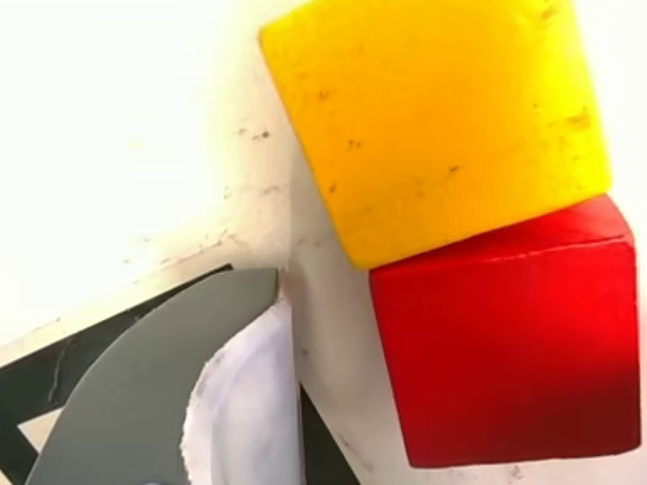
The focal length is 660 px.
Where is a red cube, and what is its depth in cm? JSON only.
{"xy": [511, 339], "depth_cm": 10.6}
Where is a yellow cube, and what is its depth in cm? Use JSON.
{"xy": [442, 85], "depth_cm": 9.0}
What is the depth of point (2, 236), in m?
0.164
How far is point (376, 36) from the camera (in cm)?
8.9
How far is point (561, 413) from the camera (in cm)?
11.0
